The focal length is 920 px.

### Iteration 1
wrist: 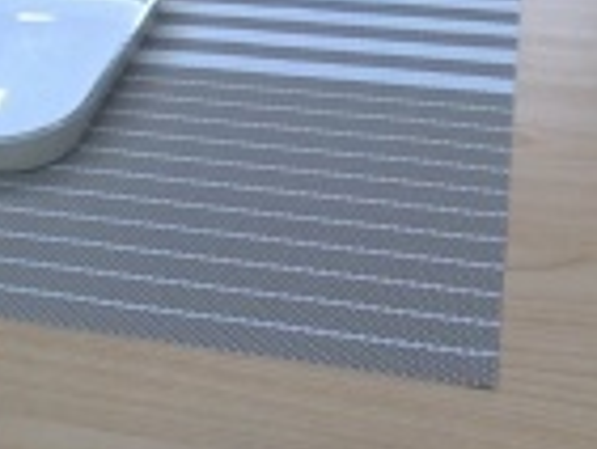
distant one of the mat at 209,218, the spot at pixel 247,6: The spot at pixel 247,6.
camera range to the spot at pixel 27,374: 25.8 cm.

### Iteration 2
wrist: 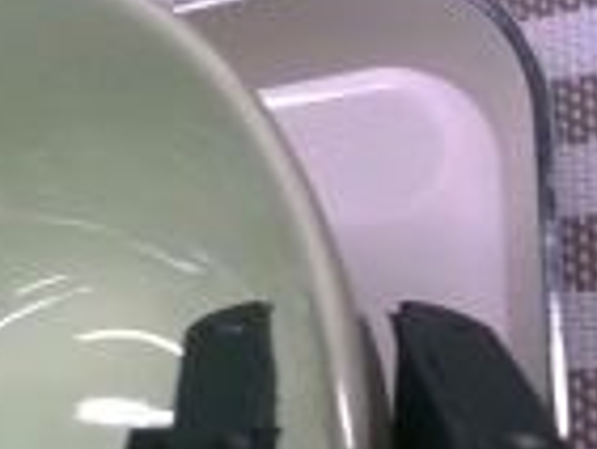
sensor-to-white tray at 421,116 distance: 14.8 cm.
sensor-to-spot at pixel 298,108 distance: 15.8 cm.

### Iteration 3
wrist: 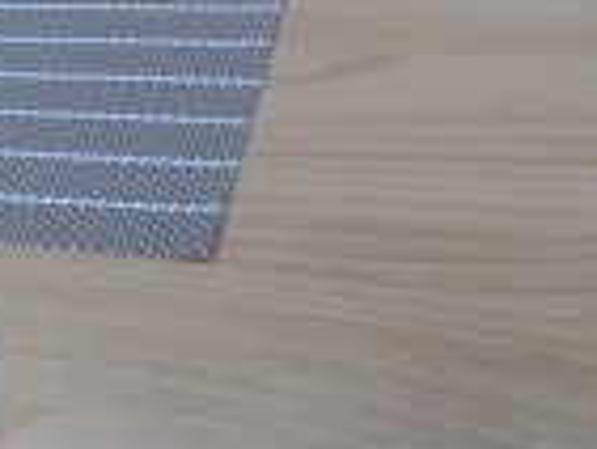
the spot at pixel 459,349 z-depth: 16.3 cm.
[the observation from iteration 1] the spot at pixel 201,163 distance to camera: 33.6 cm.
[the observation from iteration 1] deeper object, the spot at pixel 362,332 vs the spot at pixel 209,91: The spot at pixel 209,91.
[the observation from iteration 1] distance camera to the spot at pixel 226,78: 38.0 cm.
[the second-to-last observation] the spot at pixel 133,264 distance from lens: 15.4 cm.
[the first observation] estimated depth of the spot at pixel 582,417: 24.6 cm.
